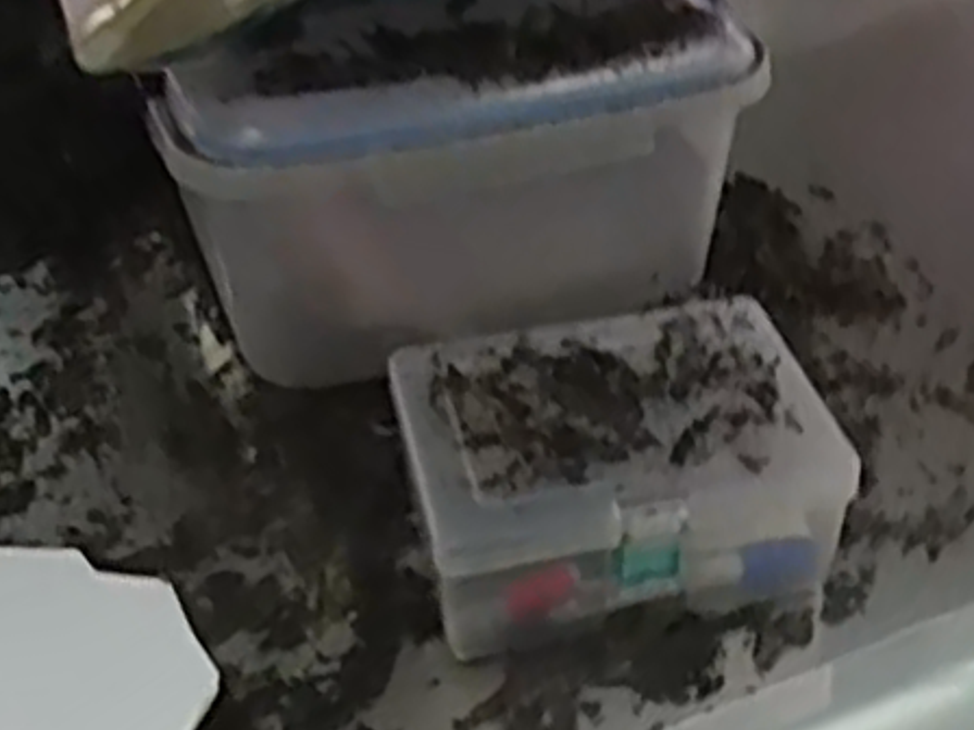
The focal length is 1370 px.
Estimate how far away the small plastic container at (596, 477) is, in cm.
60.0
